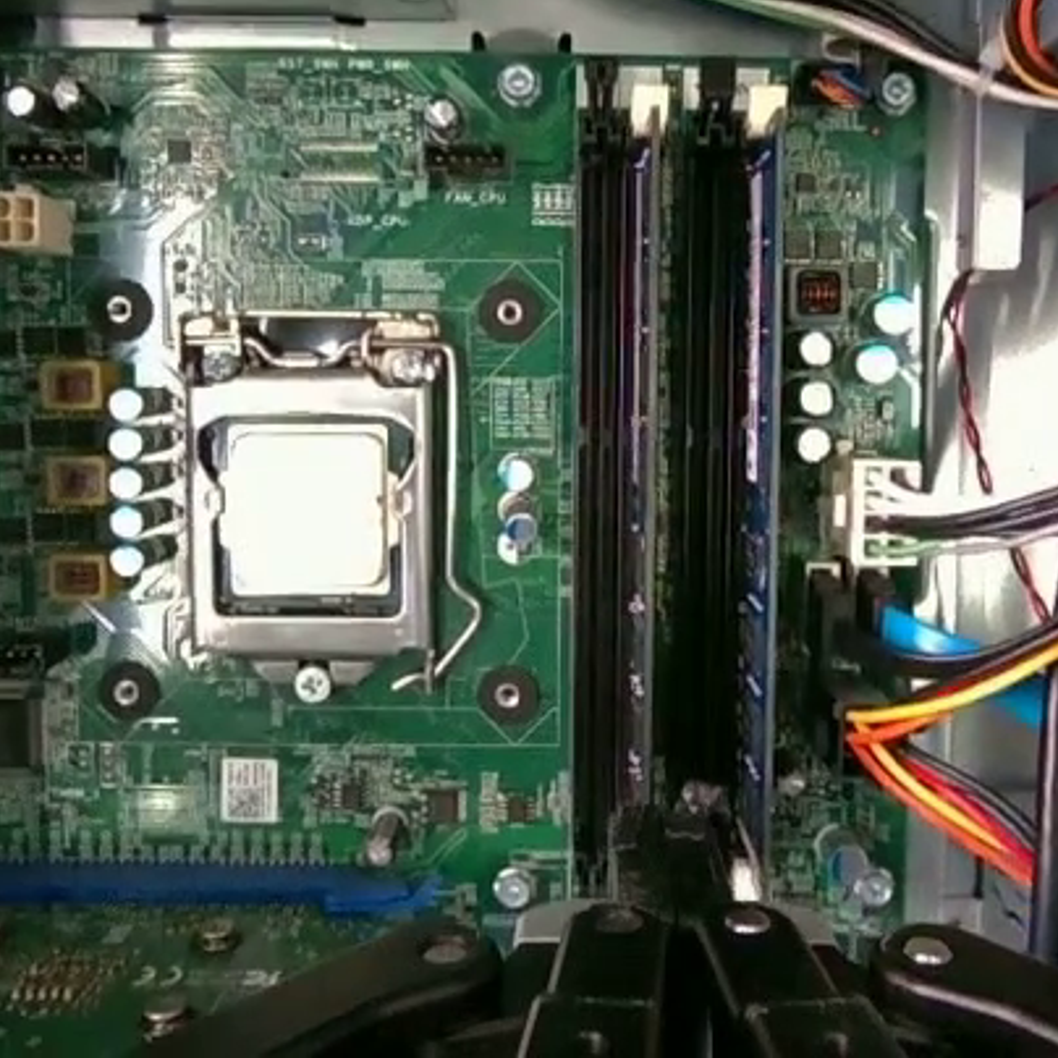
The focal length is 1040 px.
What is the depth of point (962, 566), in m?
0.214
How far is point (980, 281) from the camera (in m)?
0.214
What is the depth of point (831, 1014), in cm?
8.6
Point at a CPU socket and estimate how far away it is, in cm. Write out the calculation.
Pixel: (315, 443)
Endpoints: (311, 315), (311, 661)
Size in pixels = 661 − 315 = 346 px
Real size ≈ 6.6 cm
Distance from the camera = focal length × real size / size in pixels = 1040 × 6.6 / 346 = 19.8 cm
